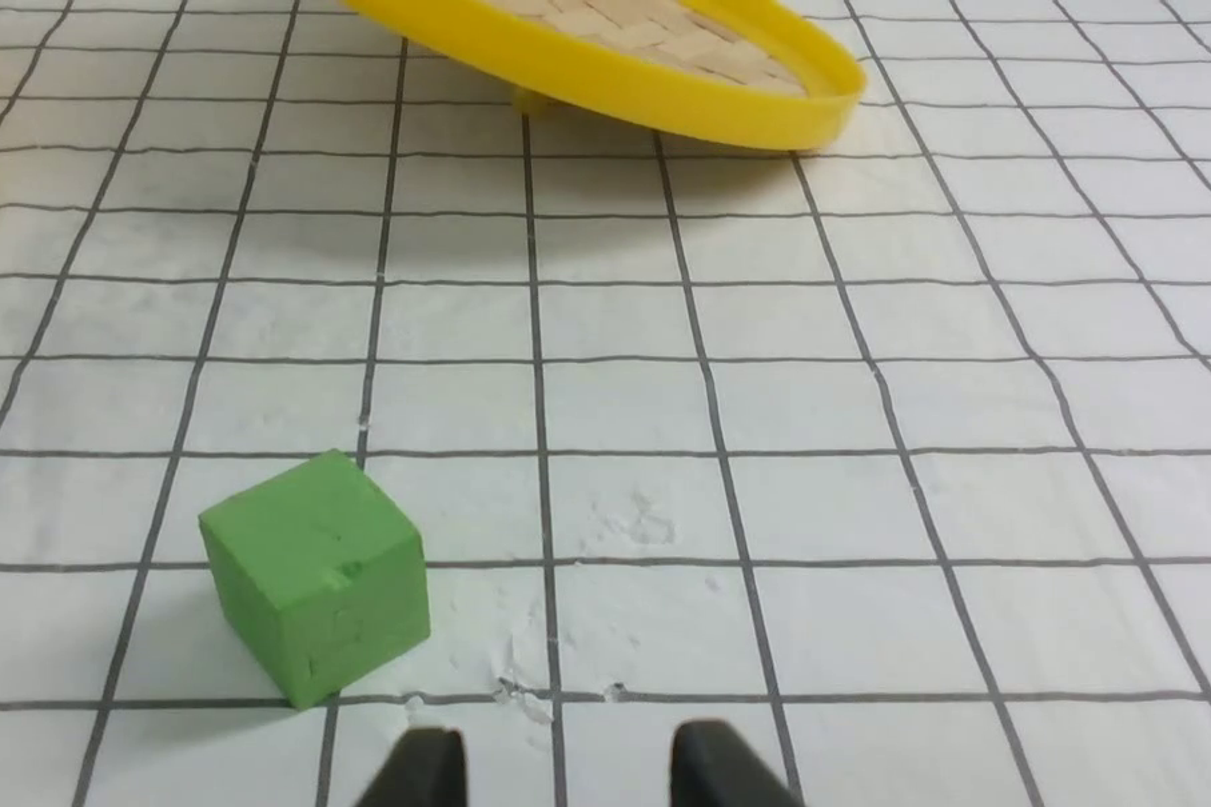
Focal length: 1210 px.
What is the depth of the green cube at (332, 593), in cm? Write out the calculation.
Actual span ≈ 4.8 cm
Edge pixels: (266, 481), (377, 668)
Span in pixels = sqrt((377 - 266)^2 + (668 - 481)^2) = 217 px
Depth = focal length * actual span / span in pixels = 1210 * 4.8 / 217 = 26.8 cm
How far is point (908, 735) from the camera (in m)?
0.26
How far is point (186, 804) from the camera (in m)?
0.25
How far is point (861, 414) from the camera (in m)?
0.34
